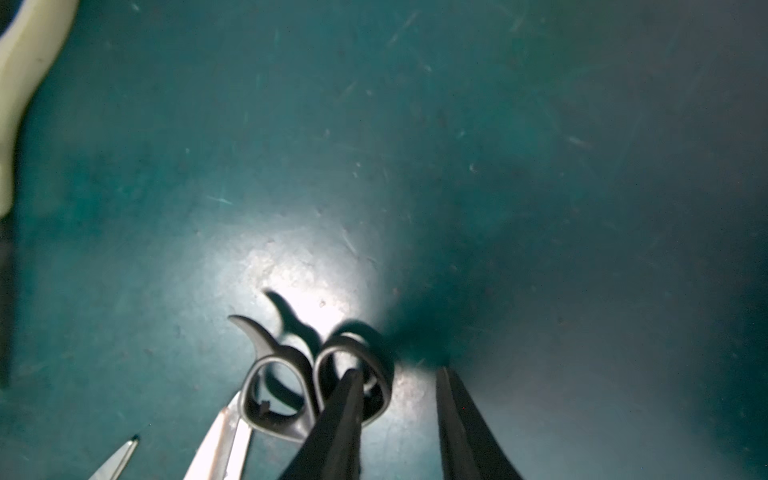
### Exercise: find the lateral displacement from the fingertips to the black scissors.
Maybe 2.9 cm left.

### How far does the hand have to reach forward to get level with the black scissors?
About 0.5 cm.

